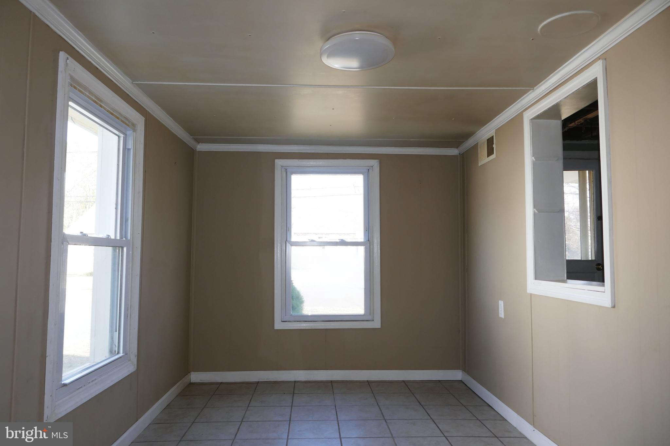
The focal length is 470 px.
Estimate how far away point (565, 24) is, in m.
1.972
